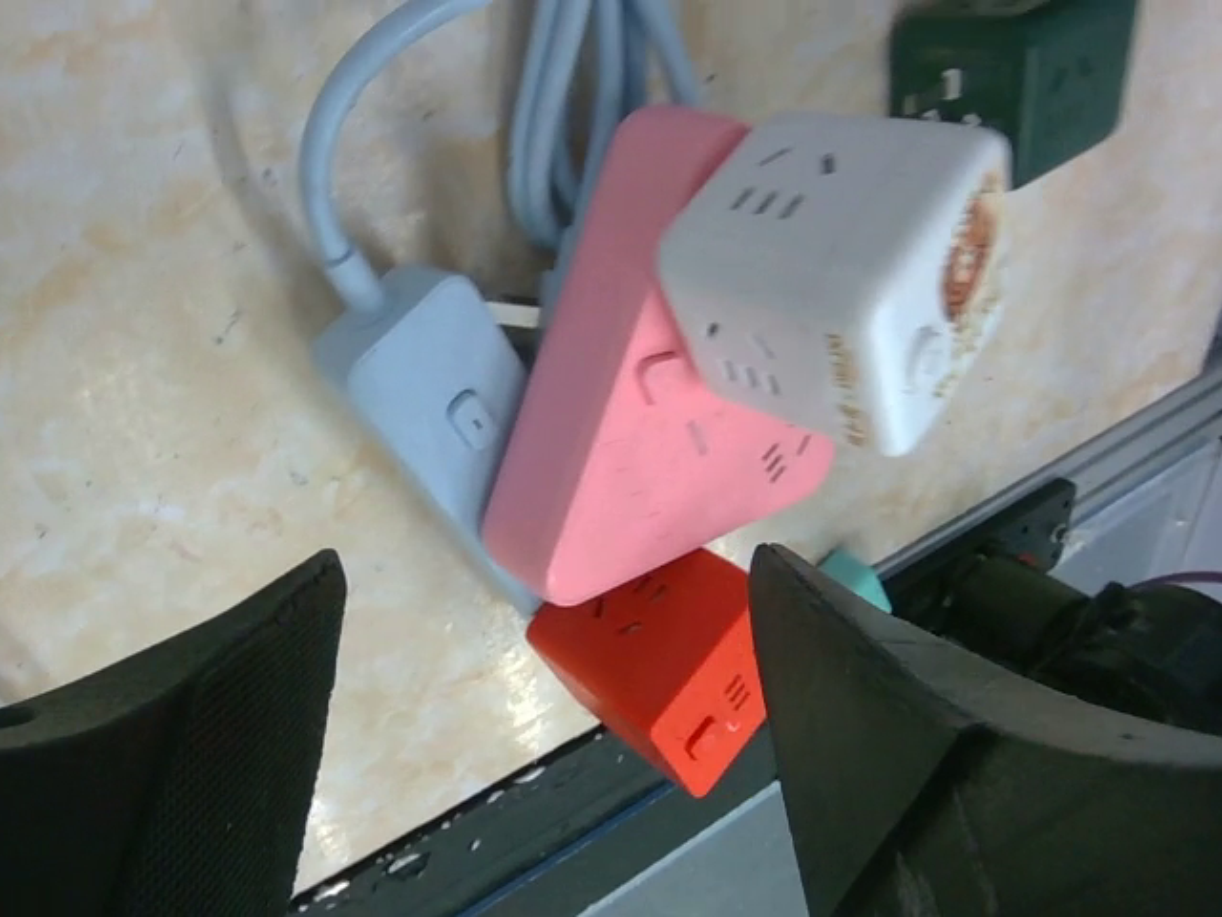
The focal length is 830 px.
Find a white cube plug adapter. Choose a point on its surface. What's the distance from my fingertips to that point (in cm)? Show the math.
Where the fingertips would meet: pixel (552, 566), depth ~ 14.9 cm
White cube plug adapter: pixel (833, 243), depth ~ 16.7 cm
Forward = object depth - fingertip depth = 16.7 - 14.9 = 1.8 cm
Right of the fingertips ~ 5.7 cm
Down from the fingertips ~ -6.3 cm
Straight-line distance = sqrt(forward**2 + right**2 + down**2) = sqrt(1.8**2 + 5.7**2 + (-6.3)**2) = 8.7 cm
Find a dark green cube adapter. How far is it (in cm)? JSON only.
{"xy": [1012, 65], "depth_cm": 26.3}
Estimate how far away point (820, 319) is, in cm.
16.5
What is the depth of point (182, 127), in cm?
19.7
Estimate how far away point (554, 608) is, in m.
0.272
